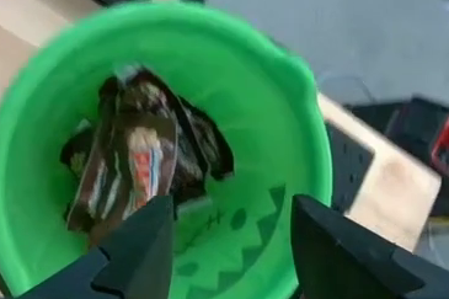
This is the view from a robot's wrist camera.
sideways and up-down TCP shift to the green basket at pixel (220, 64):
left 0.001 m; up 0.022 m
